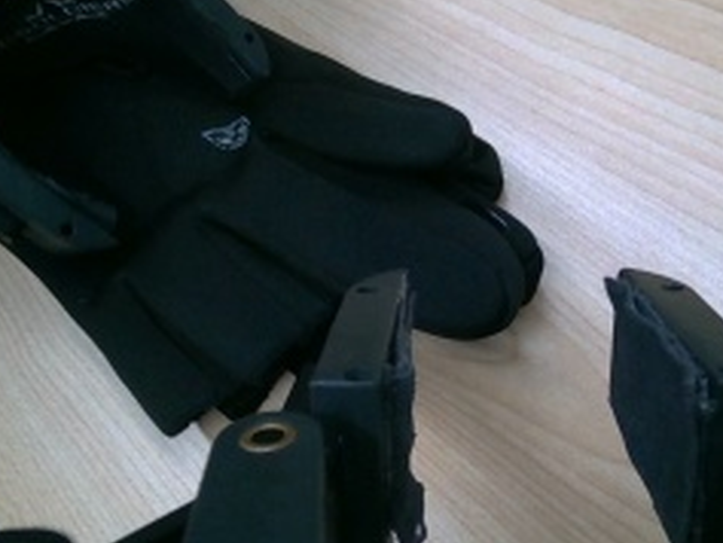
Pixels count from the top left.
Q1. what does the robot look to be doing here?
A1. It seems to be handling black gloves on a table.

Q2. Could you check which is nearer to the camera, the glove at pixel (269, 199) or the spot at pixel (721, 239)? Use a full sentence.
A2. When the glove at pixel (269, 199) and the spot at pixel (721, 239) are compared by distance to the camera, the closer is the spot at pixel (721, 239).

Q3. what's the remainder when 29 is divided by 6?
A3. The remainder is 5.

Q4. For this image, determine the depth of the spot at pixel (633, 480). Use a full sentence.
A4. The camera is separated from the spot at pixel (633, 480) by 5.3 in.

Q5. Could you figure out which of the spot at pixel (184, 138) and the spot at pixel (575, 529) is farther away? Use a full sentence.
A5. Between the spot at pixel (184, 138) and the spot at pixel (575, 529), the greater distance from the camera belongs to the spot at pixel (184, 138).

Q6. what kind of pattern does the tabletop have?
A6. light wood grain

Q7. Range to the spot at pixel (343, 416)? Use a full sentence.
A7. The distance from the camera to the spot at pixel (343, 416) is 2.9 in.

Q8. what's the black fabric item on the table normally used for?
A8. covering and protecting hands

